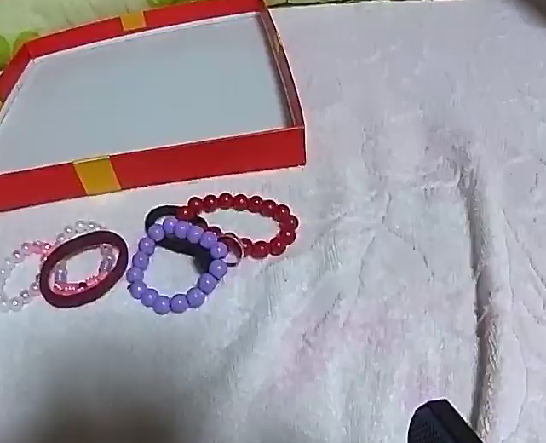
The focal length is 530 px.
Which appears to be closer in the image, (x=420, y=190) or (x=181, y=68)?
(x=420, y=190)

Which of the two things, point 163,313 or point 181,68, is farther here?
point 181,68

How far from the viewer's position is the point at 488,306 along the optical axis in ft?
0.824

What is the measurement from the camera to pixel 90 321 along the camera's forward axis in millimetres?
268

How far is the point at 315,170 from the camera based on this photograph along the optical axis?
34.4cm

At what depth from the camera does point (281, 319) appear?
0.857 ft

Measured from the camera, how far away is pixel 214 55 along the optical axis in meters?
0.470

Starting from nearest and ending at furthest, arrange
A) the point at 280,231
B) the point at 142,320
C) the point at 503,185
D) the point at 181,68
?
the point at 142,320 < the point at 280,231 < the point at 503,185 < the point at 181,68

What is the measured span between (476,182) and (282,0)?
34.3cm

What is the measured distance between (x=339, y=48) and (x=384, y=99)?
0.097 metres

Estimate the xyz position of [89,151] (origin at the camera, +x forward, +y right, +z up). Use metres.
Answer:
(0.378, -0.138, 0.055)

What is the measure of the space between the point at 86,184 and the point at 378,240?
0.192 meters

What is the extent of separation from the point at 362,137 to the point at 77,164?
0.198 metres

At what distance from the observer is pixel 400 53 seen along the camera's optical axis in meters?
0.468

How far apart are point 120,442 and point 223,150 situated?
18.9 cm

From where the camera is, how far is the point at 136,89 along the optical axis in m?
0.437

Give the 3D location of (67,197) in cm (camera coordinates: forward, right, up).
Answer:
(34.1, -14.1, 1.8)

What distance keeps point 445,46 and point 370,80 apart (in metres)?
0.114

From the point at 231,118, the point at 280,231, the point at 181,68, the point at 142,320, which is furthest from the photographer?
the point at 181,68

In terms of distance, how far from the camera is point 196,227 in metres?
0.284

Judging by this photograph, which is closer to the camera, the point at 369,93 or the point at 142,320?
the point at 142,320

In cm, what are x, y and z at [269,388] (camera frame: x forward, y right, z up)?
(23.6, 0.0, -7.7)

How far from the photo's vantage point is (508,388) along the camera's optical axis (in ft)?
0.736
